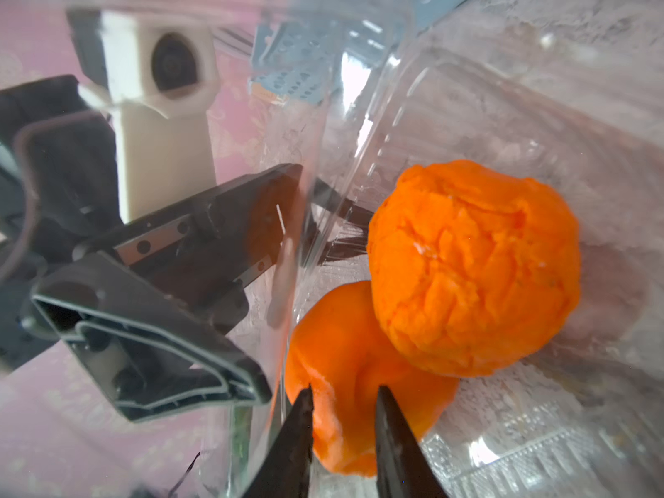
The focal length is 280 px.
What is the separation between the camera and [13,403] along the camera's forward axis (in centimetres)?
56.4

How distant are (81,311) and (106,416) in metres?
0.750

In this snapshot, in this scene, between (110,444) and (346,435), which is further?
(110,444)

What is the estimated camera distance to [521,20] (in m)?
0.126

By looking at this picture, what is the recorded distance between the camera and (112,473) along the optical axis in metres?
0.655

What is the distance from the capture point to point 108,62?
107 millimetres

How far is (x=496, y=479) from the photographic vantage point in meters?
0.112

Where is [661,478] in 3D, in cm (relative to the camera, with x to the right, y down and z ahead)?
(9.0, 5.8, 7.4)

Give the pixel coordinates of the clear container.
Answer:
(588, 108)

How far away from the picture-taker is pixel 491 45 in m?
0.139

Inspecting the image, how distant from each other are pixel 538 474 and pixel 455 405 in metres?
0.036

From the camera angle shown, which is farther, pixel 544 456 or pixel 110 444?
pixel 110 444

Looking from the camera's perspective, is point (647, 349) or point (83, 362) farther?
point (83, 362)

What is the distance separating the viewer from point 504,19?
0.134 meters

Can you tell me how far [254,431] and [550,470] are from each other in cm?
22.8

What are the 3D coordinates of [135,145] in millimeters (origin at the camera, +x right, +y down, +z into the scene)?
(-84, -42, 122)

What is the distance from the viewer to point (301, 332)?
0.350 feet
